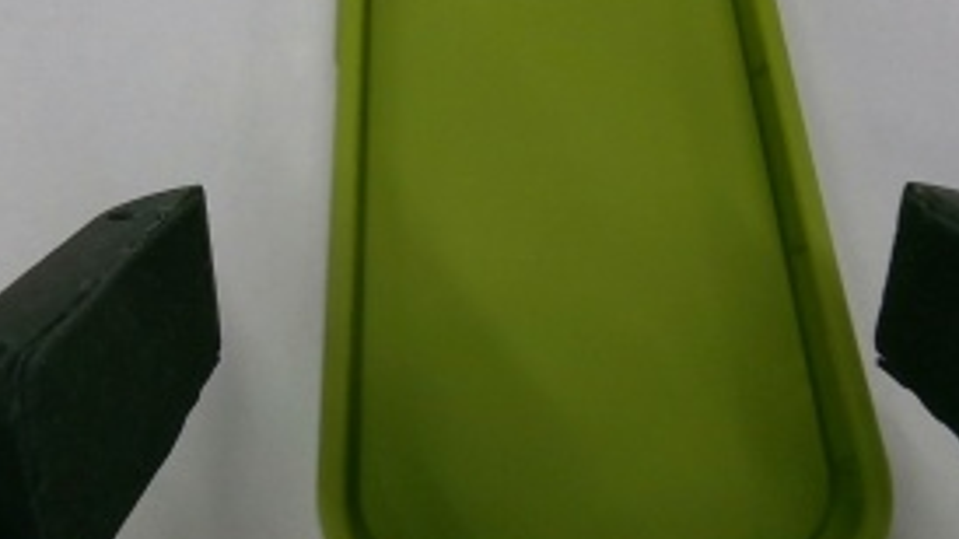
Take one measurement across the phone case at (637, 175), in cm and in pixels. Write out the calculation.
True size ≈ 7.8 cm
Opposite edges: (334, 175), (813, 175)
Size in pixels = 813 - 334 = 479 px
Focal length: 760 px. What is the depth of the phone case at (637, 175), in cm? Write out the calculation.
Distance from the camera = focal length × true size / size in pixels = 760 × 7.8 / 479 = 12.4 cm
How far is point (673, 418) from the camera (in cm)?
11.4
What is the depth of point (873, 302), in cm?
12.2
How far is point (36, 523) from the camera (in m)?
0.061
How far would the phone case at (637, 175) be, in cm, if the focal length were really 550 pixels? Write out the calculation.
Distance from the camera = focal length × true size / size in pixels = 550 × 7.8 / 479 = 9.0 cm
